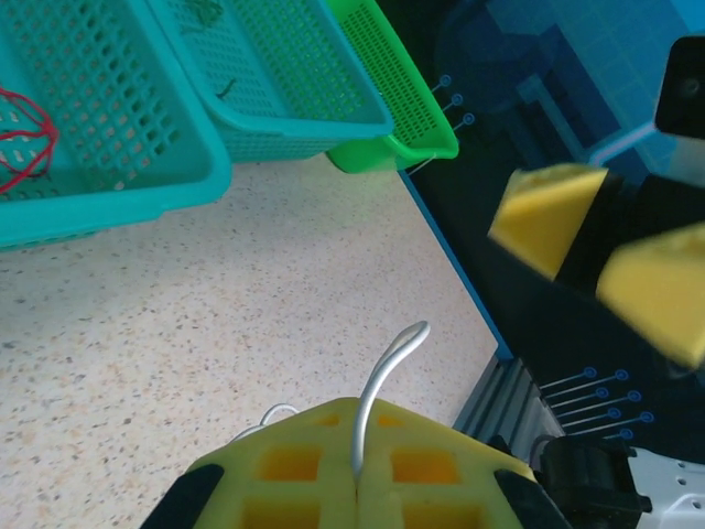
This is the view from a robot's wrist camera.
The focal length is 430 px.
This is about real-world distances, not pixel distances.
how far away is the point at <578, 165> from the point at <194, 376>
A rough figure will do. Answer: Roughly 10 in.
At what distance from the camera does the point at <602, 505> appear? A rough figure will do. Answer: I'd estimate 14 in.
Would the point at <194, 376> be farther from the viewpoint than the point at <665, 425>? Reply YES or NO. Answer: NO
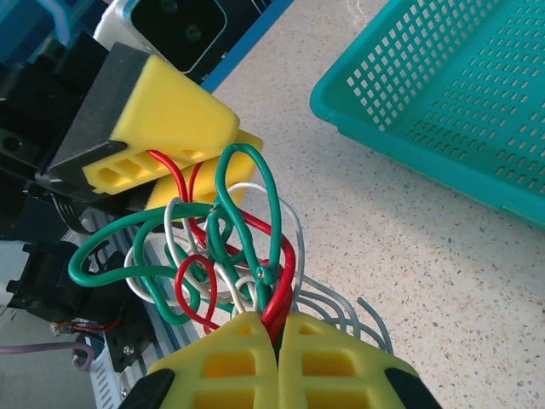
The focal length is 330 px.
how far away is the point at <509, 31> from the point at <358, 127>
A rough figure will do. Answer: Roughly 9 in.
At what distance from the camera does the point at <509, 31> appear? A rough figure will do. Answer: I'd estimate 14 in.
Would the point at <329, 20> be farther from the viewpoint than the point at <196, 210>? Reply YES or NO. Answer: YES
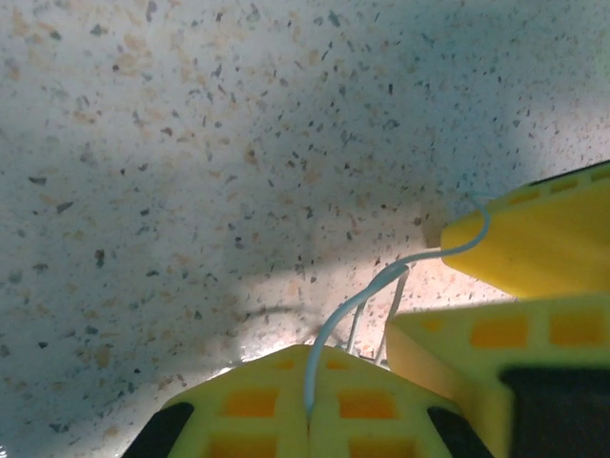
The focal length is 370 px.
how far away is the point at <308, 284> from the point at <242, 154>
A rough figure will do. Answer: Roughly 2 in.
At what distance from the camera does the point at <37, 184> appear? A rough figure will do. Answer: I'd estimate 3 in.
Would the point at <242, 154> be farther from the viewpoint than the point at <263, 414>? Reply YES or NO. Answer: YES
